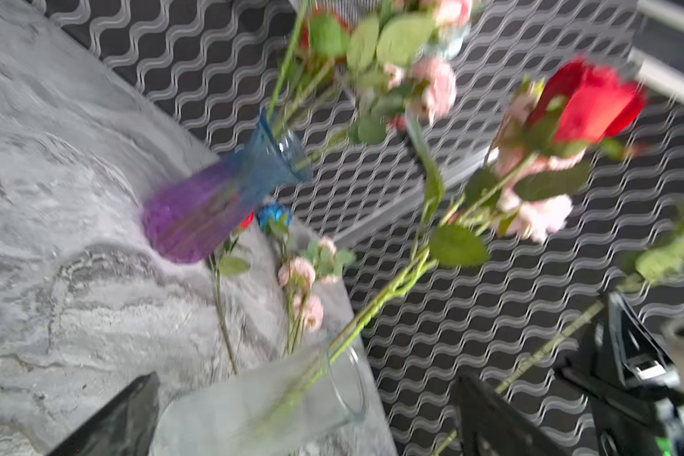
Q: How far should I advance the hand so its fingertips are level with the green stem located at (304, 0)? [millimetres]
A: about 294 millimetres
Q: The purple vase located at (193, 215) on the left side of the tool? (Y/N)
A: Y
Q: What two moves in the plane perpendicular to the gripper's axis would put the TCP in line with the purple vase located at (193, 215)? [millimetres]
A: left 140 millimetres, then down 89 millimetres
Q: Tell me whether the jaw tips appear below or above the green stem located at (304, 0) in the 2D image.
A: below
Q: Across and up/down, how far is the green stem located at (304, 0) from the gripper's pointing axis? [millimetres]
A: right 2 millimetres, then up 127 millimetres
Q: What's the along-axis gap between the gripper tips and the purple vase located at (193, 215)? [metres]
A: about 0.291 metres
